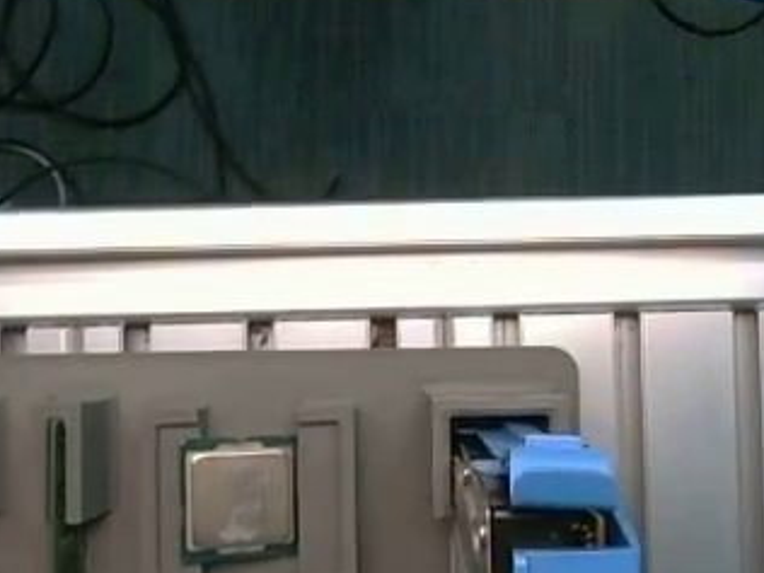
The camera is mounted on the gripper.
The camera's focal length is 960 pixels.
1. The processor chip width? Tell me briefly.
Around 3.3 cm, I'd say.
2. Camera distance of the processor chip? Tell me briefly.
About 29.3 cm from the camera.
